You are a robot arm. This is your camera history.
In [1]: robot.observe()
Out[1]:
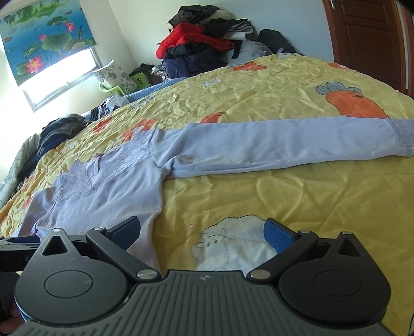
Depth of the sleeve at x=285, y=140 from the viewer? Around 22.4 centimeters
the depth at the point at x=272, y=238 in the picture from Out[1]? Around 11.2 centimeters
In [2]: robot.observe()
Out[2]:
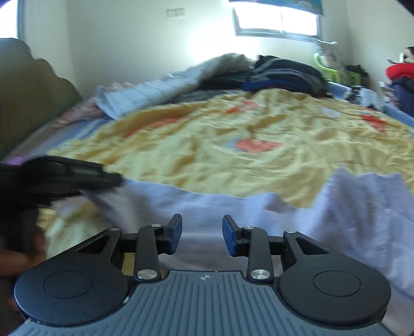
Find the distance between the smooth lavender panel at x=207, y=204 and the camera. Around 21.3 centimeters
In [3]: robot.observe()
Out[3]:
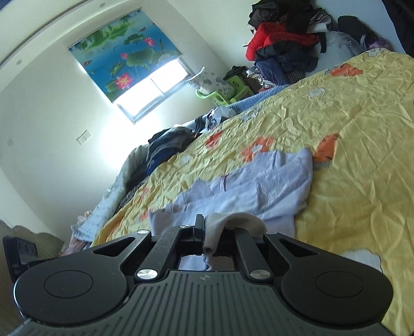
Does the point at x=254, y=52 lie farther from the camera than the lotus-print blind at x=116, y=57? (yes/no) No
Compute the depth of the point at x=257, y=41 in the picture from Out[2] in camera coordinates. Around 161.4 centimeters
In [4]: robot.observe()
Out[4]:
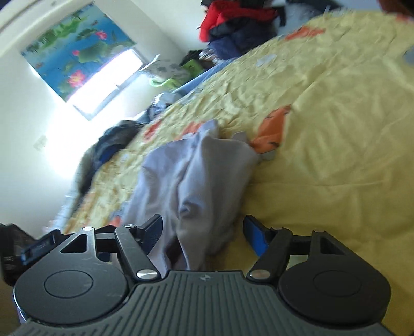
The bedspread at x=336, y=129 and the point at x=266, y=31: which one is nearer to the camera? The bedspread at x=336, y=129
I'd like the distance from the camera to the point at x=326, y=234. Around 7.6 centimeters
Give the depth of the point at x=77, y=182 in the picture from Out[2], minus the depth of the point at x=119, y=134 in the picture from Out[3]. -202.7 centimeters
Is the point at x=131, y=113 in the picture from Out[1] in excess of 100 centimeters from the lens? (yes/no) No
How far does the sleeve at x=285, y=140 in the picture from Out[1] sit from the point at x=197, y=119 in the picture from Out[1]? Around 18.3 centimeters
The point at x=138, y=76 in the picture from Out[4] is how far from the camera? Around 216.3 centimeters
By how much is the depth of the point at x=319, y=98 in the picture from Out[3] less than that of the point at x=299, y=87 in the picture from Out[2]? 9.3 centimeters
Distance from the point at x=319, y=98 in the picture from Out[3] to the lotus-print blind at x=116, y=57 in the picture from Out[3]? Around 248.2 centimeters
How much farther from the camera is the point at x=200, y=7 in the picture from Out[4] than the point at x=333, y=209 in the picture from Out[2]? 146.6 centimeters
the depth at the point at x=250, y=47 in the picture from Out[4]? Around 113.7 centimeters
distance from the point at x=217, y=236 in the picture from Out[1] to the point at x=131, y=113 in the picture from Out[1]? Around 58.0 centimeters
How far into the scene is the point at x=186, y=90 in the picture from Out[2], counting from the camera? Around 82.2 centimeters
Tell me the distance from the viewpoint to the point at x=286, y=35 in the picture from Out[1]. Around 140.5 centimeters
